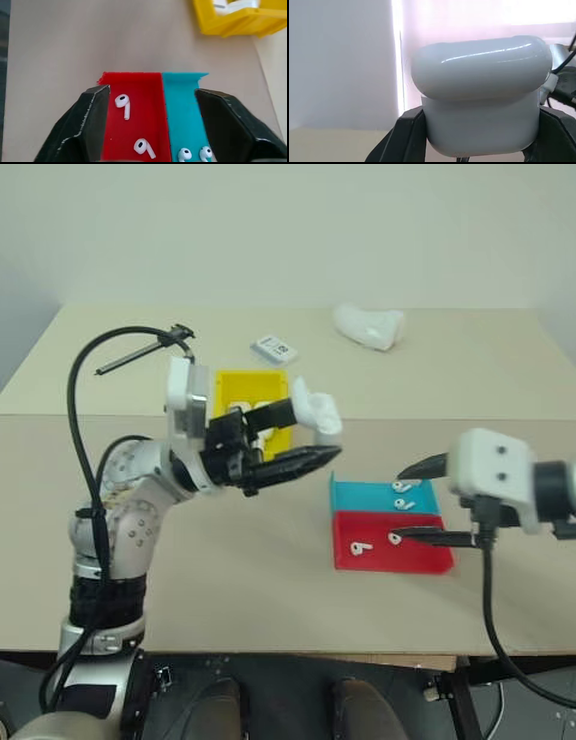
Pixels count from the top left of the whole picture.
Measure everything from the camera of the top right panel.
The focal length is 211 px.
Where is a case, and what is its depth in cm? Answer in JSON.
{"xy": [481, 101], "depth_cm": 8.3}
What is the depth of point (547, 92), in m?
0.302
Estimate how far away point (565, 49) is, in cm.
33.0
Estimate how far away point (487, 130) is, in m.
0.088
